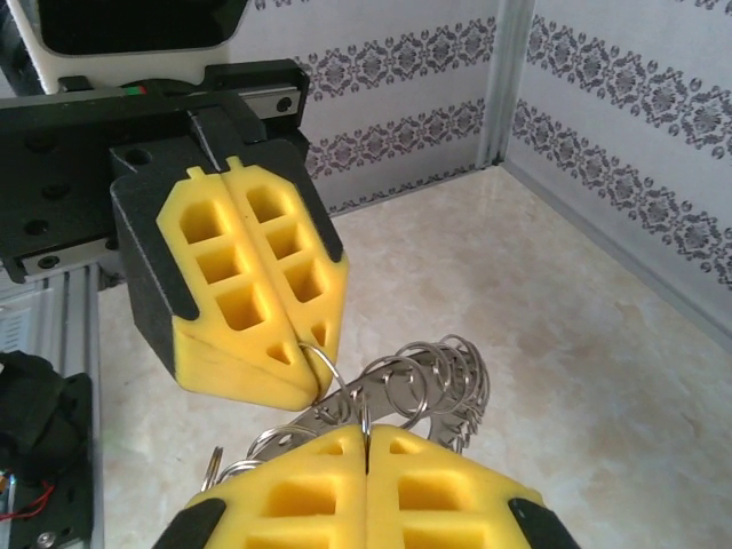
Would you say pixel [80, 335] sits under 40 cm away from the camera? no
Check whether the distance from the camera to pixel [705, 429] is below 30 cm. no
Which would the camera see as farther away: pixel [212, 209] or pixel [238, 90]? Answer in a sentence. Out of pixel [212, 209] and pixel [238, 90], the one further from the camera is pixel [238, 90].
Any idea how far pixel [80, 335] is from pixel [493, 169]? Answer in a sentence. The Euclidean distance from pixel [80, 335] to pixel [493, 169] measures 71.7 cm.
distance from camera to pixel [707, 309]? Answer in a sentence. Pixel [707, 309] appears at a camera distance of 57.8 cm.
